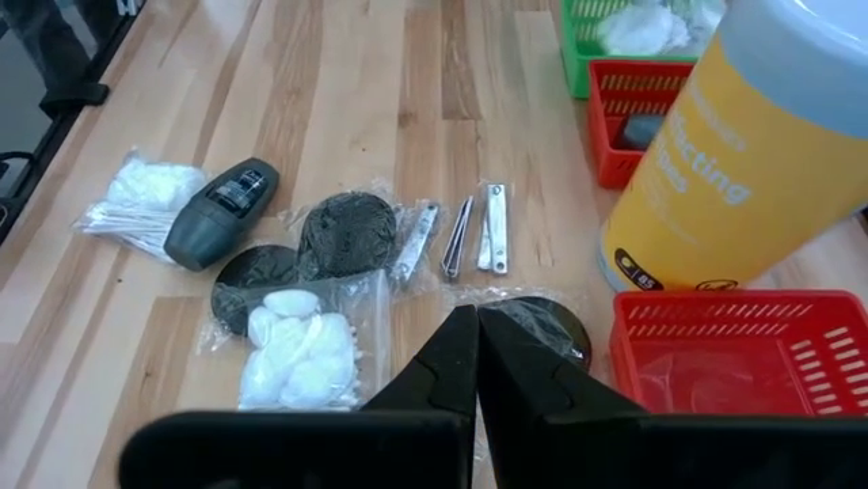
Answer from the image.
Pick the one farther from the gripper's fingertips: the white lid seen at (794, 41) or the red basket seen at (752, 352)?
The red basket
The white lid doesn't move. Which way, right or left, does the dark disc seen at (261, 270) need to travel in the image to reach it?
Right
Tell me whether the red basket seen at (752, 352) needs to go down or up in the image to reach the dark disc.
Up
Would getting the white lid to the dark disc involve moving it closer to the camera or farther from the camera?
Farther
